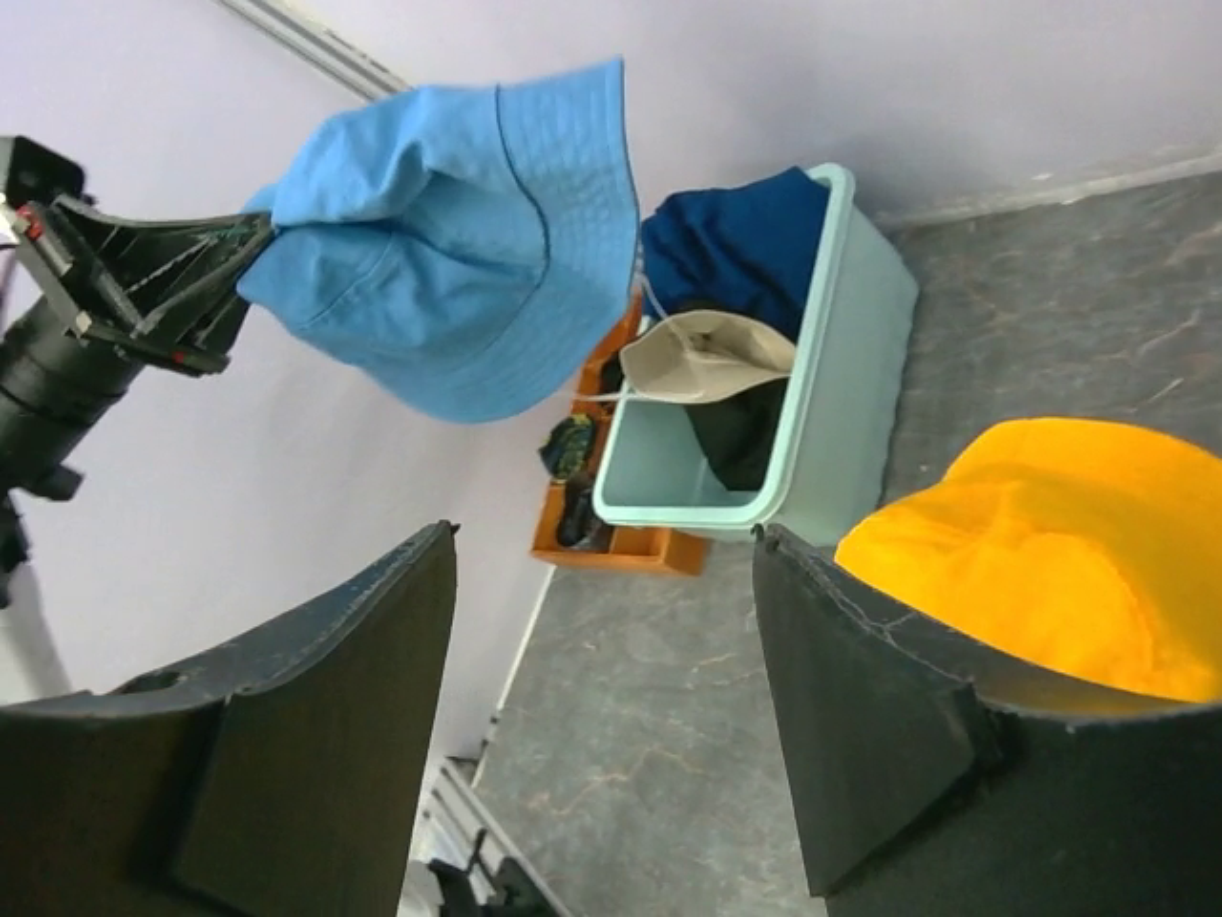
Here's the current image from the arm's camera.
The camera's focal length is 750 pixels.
<question>Could you estimate how far the blue hat at (451, 253) is from the camera?</question>
<answer>Approximately 0.374 m.</answer>
<question>Give me the width of the blue hat at (451, 253), please.</question>
<answer>Approximately 0.199 m.</answer>
